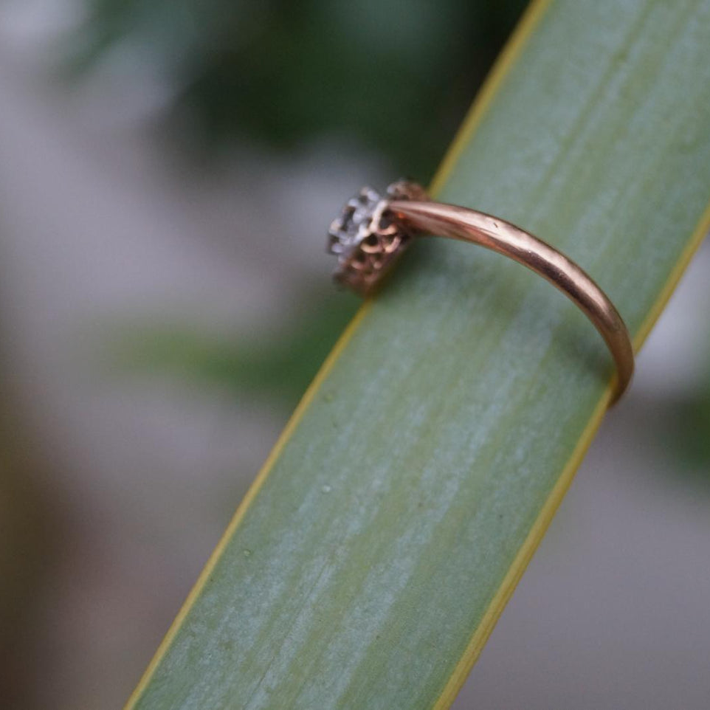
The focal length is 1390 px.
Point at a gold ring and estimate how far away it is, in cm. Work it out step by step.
Position in the image: (419, 216)
Opposite edges: (342, 210), (626, 328)
Span in pixels = sqrt((626 - 342)**2 + (328 - 210)**2) = 308 px
Physical span ~ 2.2 cm
Depth = focal length * physical span / span in pixels = 1390 * 2.2 / 308 = 9.9 cm
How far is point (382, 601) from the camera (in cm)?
9.1
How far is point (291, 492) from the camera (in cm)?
9.4
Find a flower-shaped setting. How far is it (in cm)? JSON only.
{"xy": [370, 235], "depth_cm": 10.3}
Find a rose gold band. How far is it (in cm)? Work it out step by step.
Position in the image: (529, 259)
Opposite edges: (393, 199), (634, 350)
Span in pixels = sqrt((634 - 393)**2 + (350 - 199)**2) = 284 px
Physical span ~ 2.0 cm
Depth = focal length * physical span / span in pixels = 1390 * 2.0 / 284 = 9.8 cm
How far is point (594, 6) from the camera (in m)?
0.104
